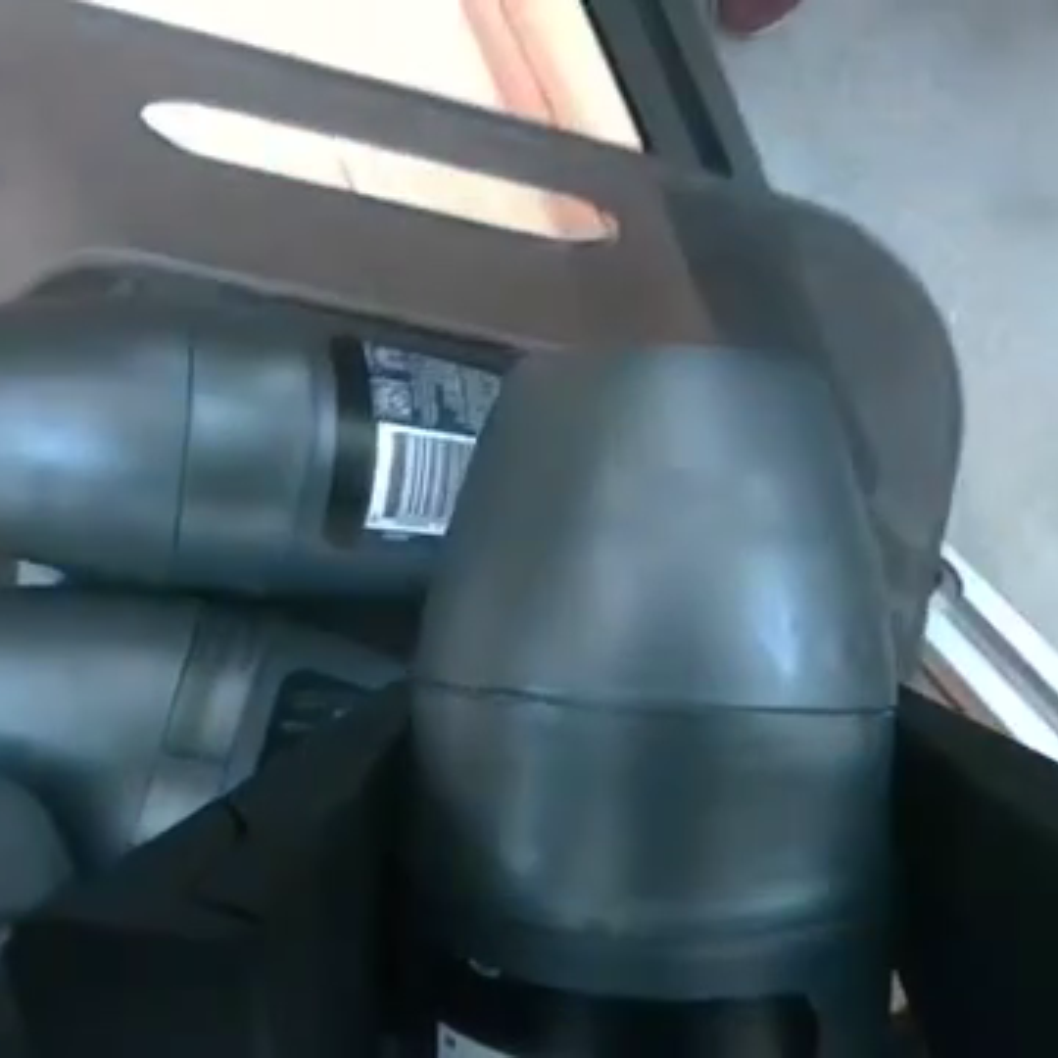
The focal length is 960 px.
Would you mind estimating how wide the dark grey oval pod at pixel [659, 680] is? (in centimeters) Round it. 5 centimeters wide.
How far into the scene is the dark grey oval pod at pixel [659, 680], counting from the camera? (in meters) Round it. I'd say 0.08 meters.
